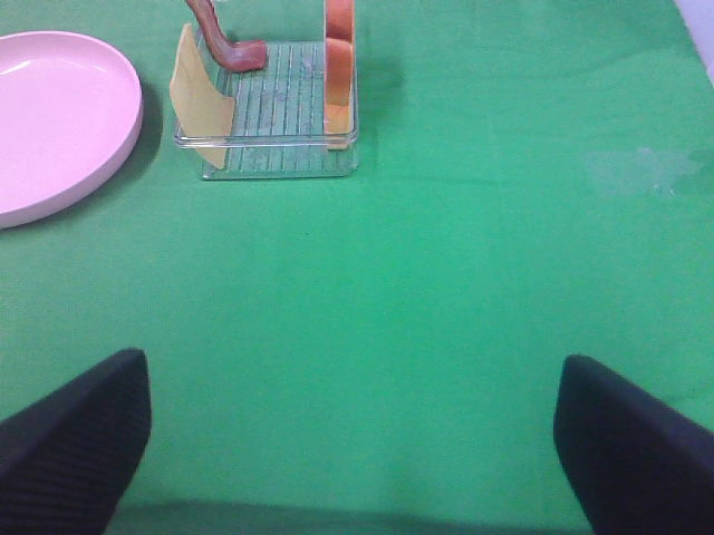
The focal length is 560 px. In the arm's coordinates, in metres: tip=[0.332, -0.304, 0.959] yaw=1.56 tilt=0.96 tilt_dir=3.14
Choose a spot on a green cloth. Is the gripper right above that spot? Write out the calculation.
Green cloth: pixel (358, 337)
Spot straight below the gripper: (347, 533)
Error right in the picture ≈ 0.006 m
Error up in the picture ≈ 0.110 m
Picture right, in the arm's axes = (cos(yaw), sin(yaw)) = (cos(1.56), sin(1.56)) = (0.011, 1.000)
Picture up, in the arm's axes = (-sin(yaw), cos(yaw)) = (-1.000, 0.011)
Move = error right × picture right + error up × picture up = 0.006 × (0.011, 1.000) + 0.110 × (-1.000, 0.011) = (-0.110, 0.007) m
New position = tip + move = (0.332, -0.304) + (-0.110, 0.007) = (0.222, -0.297) m
Length of the move = √((-0.110)² + 0.007²) = 0.110 m
Lined up (within 0.02 m)? 0.110 ≥ 0.02, so no
